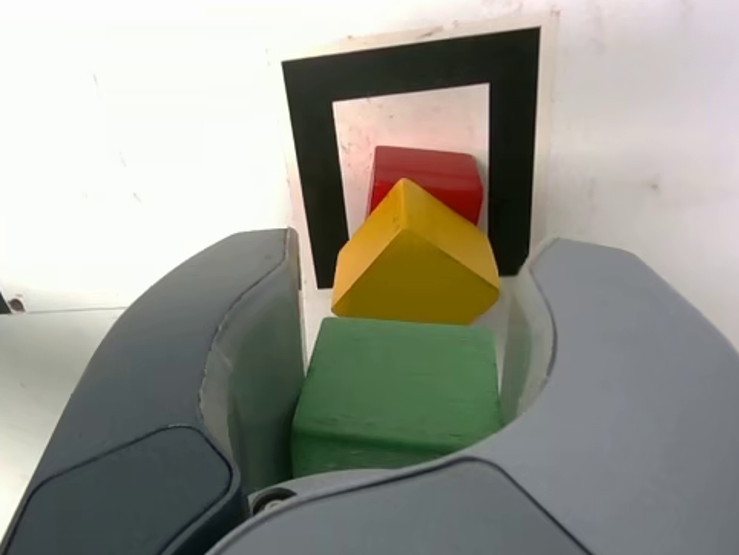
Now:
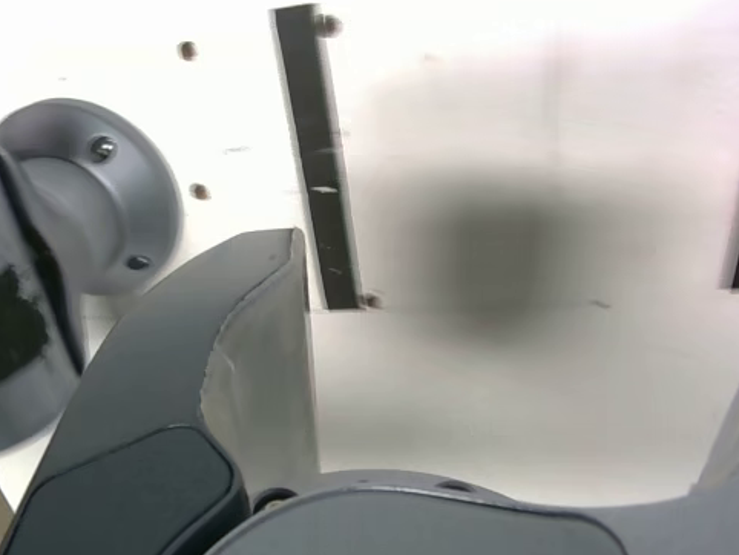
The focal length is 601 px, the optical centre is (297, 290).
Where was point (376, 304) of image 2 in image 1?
[19, 307]
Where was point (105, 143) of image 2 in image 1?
out of view
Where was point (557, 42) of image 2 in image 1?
[90, 55]
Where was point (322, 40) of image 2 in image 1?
out of view
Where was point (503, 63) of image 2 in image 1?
[51, 76]
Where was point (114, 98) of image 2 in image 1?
out of view
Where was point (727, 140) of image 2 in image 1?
[269, 146]
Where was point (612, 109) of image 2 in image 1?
[160, 118]
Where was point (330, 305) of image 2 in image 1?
out of view
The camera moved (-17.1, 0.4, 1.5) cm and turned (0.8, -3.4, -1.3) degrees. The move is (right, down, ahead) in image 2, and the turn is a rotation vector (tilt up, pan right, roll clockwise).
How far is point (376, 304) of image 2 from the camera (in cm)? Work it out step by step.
Same point in image 1: (19, 307)
Lens distortion: small
Without the rotation = (19, 307) rotated by (-0.8, 3.4, 1.3) degrees = (61, 309)
Parallax in x = 61 - 376 = -315 px
Pixels from centre = 61 - 297 = -236 px
Depth = (focal length * move right - pixels from centre * move ahead) / parallax = (601 * (-17.1) - (-236) * 1.5) / (-315) = (-10277.1 - (-354)) / (-315) = -9923.1 / (-315) = 31.5 cm
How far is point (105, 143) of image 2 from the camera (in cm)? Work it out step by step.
Same point in image 1: out of view, so can't triangulate
Depth: about 27.9 cm
